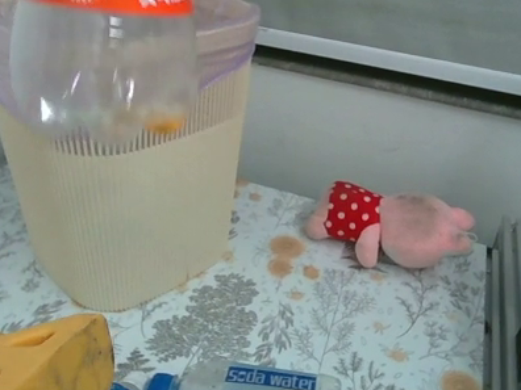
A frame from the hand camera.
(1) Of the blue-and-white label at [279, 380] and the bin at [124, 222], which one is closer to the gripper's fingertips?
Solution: the blue-and-white label
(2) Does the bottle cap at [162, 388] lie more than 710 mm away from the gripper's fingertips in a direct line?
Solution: no
